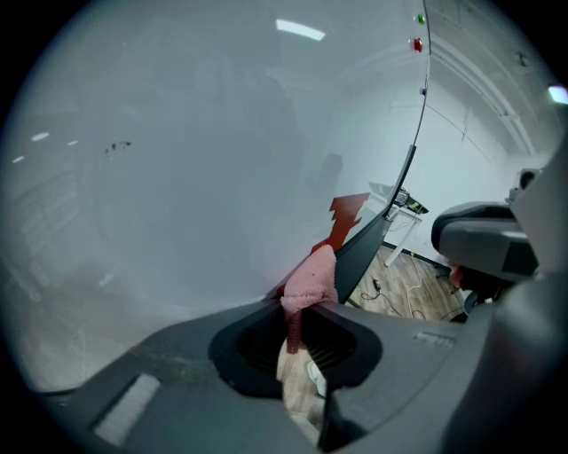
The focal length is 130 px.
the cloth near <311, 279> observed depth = 10 cm
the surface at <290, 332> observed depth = 9 cm
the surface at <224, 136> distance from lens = 4 cm
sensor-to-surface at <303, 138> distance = 7 cm
